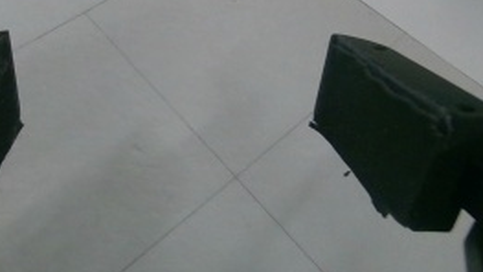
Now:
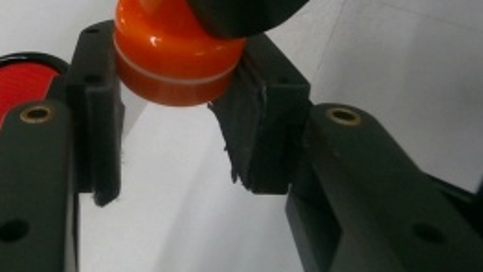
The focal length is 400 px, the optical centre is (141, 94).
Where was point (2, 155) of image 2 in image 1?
on the gripper
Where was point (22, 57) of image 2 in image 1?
out of view
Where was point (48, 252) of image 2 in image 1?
on the gripper
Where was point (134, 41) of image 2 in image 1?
moved
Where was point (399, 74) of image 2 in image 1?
out of view
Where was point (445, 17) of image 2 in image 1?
out of view
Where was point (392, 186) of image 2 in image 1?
on the gripper
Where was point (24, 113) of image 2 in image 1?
on the gripper
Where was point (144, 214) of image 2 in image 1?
out of view
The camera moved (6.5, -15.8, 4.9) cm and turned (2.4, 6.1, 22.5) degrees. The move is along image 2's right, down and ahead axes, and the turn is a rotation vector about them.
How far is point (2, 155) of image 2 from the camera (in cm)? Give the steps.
Same point in image 1: it moves with the camera, so can't triangulate
Depth by eye ≈ 6.8 cm
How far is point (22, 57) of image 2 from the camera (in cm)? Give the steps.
Same point in image 1: out of view, so can't triangulate
Depth by eye ≈ 19.7 cm
